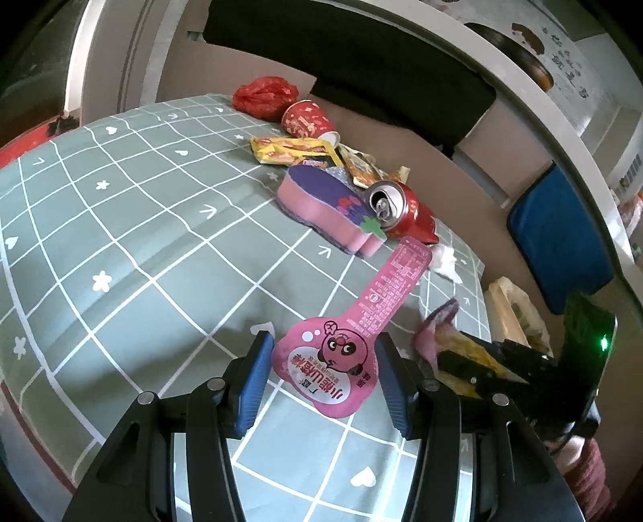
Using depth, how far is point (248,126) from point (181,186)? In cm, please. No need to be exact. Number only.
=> 21
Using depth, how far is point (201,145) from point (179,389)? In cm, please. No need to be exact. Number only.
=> 25
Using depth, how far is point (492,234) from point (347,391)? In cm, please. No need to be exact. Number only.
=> 47
